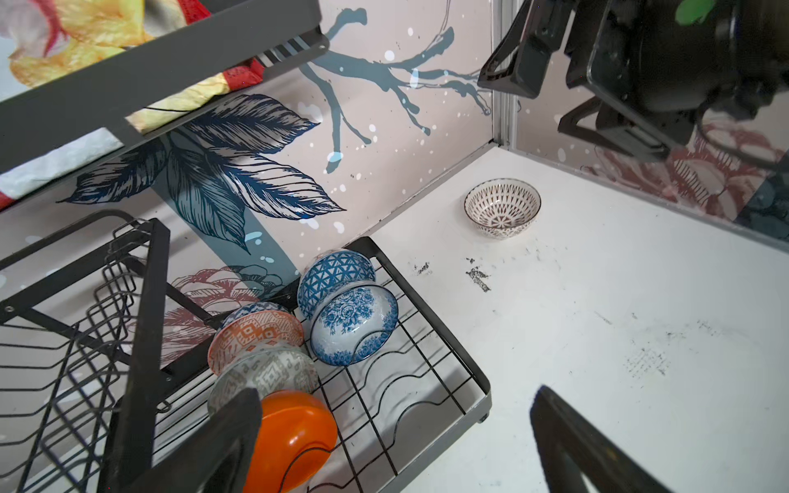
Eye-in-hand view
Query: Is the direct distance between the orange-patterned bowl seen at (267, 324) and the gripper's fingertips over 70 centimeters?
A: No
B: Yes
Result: A
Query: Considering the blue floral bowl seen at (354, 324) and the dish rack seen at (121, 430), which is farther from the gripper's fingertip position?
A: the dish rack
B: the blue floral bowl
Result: B
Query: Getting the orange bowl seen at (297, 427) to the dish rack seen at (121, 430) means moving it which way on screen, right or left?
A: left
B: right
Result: A
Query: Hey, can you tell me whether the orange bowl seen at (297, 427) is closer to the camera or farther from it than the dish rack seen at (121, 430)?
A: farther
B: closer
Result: A
